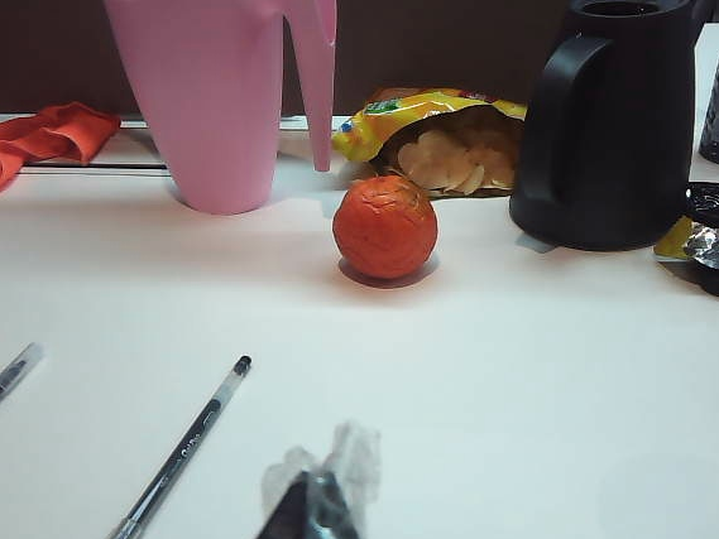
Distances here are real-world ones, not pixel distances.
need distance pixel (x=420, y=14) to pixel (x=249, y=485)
20.3 inches.
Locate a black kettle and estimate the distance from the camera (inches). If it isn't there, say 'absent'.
(x=609, y=116), 15.4 inches
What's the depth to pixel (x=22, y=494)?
10.7 inches.
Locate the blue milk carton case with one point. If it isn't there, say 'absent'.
absent
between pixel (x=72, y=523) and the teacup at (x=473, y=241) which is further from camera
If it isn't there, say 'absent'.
absent
